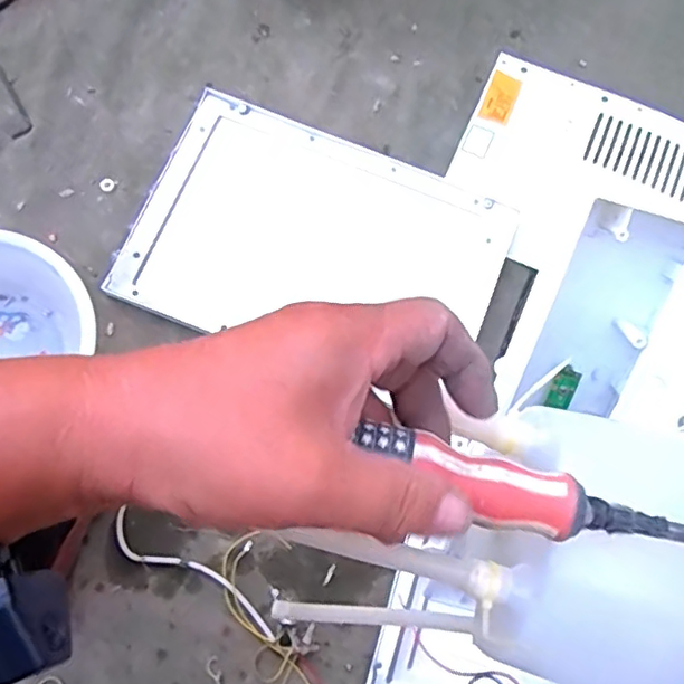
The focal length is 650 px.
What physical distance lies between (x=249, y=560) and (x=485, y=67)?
706 millimetres

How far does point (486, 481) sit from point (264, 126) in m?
0.69

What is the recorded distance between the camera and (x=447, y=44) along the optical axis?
0.90 m

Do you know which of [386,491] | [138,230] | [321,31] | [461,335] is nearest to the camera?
[386,491]

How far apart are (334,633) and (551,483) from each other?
1.777 ft

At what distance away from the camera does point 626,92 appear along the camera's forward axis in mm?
884

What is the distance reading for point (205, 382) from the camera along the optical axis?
0.20m

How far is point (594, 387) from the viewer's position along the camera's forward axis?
1.434 ft

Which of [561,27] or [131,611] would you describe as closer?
[131,611]

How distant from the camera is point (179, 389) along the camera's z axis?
0.20 metres

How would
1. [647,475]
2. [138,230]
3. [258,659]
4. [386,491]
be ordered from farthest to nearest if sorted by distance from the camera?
[138,230]
[258,659]
[647,475]
[386,491]

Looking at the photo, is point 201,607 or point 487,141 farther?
point 487,141

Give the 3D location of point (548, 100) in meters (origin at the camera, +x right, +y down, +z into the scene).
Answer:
(0.278, -0.326, 0.874)

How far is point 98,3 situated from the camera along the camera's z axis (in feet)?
2.90

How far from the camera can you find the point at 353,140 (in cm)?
84.1

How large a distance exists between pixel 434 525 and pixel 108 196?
2.389ft

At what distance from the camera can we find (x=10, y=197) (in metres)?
0.82

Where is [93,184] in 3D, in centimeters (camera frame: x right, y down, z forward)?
(-31.5, -19.9, 82.3)

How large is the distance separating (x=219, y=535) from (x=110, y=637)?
15.1 cm

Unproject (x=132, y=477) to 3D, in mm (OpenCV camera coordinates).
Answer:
(-63, 41, 195)

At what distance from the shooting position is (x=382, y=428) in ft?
0.79

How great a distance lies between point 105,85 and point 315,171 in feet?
1.03

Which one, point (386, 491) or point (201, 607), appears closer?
point (386, 491)
